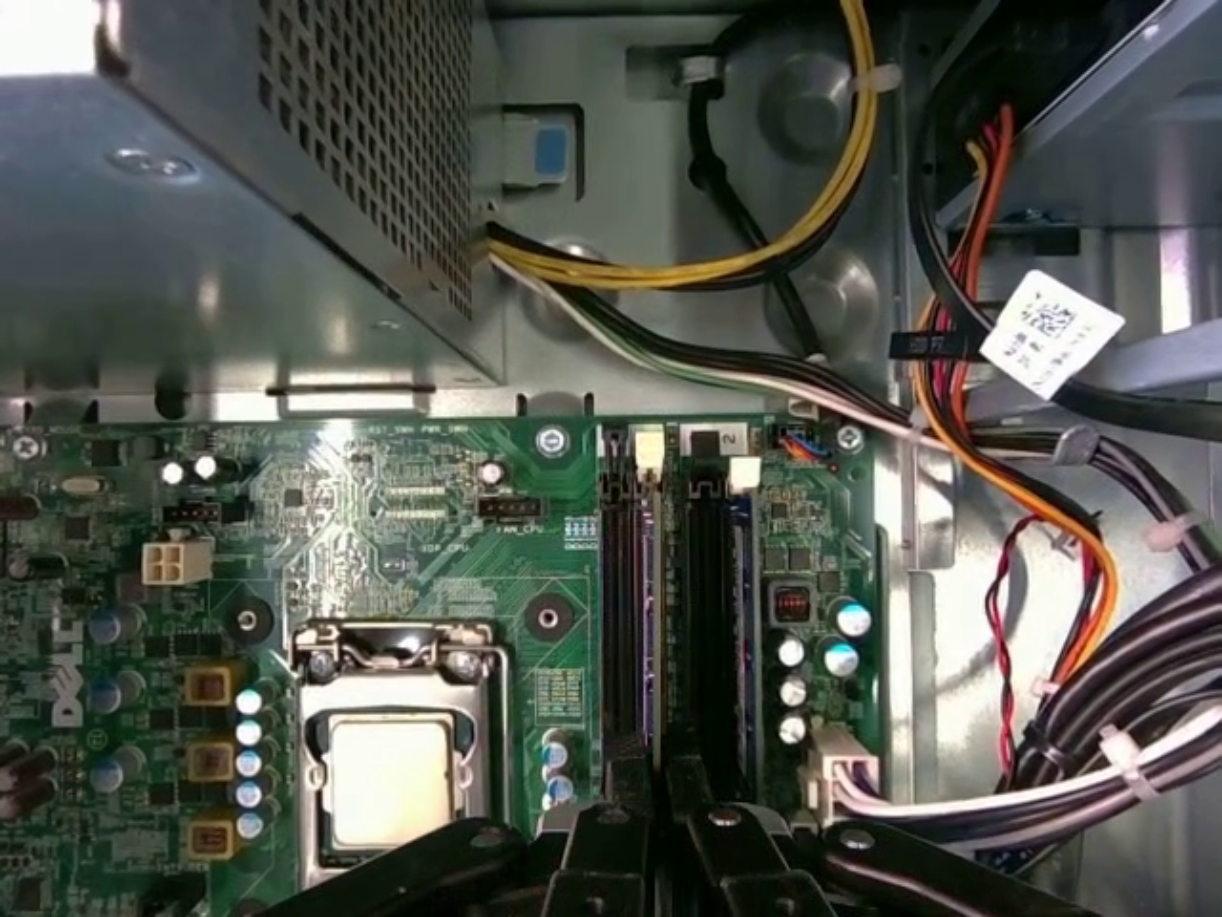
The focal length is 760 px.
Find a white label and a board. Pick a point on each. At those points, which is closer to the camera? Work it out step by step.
White label: pixel (1051, 333), depth ≈ 10.5 cm
Board: pixel (325, 516), depth ≈ 18.8 cm
Comparison: 10.5 < 18.8
Closer: white label
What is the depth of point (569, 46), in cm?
20.0
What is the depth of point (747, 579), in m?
0.171
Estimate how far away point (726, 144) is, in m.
0.199
